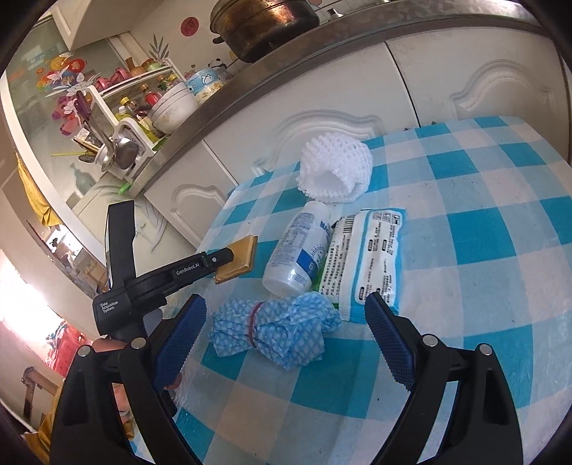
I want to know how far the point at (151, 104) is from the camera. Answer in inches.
Approximately 20.4in
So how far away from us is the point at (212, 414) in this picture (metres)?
Approximately 0.139m
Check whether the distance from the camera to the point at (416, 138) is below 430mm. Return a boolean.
True
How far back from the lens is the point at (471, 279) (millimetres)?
Approximately 114mm
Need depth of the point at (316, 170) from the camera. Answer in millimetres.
Approximately 221mm
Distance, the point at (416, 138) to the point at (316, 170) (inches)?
Approximately 7.2in
